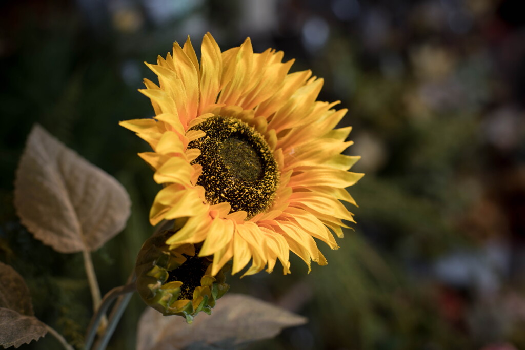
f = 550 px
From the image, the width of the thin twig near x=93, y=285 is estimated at 0.6 cm.
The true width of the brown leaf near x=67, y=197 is 8.4 cm.
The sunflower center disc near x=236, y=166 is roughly 6.4 cm across.
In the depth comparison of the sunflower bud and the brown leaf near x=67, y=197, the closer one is the sunflower bud.
